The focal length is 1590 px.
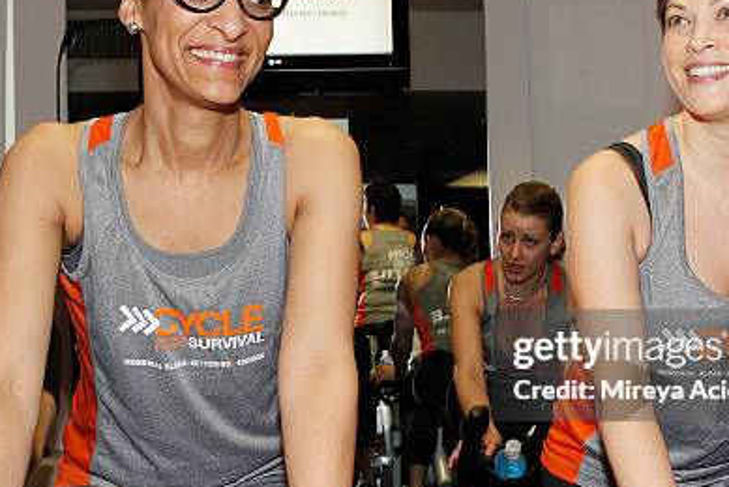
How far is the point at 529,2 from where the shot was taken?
5.35 metres

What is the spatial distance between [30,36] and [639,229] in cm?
336

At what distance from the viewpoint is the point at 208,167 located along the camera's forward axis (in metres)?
2.01

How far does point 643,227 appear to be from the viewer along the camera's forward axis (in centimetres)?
215

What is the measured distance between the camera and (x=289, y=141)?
1.99 m

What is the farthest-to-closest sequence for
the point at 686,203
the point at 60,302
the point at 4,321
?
the point at 60,302 → the point at 686,203 → the point at 4,321

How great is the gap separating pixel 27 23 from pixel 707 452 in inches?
133

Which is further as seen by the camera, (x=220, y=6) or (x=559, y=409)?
(x=559, y=409)

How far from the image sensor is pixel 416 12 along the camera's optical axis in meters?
5.18

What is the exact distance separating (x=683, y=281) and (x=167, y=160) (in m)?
0.73

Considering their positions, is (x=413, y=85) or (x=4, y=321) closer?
(x=4, y=321)

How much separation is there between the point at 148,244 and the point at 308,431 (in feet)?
1.16

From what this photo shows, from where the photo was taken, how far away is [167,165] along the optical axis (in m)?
2.01

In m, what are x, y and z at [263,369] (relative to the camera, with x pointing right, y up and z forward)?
(-0.12, -0.16, 1.96)

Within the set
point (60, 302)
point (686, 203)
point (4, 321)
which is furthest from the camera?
point (60, 302)

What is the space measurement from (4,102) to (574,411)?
320cm

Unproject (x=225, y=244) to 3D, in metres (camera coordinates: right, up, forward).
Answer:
(-0.17, 0.00, 1.93)

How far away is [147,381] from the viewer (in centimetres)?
194

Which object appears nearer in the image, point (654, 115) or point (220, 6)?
point (220, 6)

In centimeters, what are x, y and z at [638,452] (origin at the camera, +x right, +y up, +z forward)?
(32, -25, 187)

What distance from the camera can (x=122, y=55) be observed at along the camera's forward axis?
5033 millimetres

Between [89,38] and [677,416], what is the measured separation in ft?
10.4

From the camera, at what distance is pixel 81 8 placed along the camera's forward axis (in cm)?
503
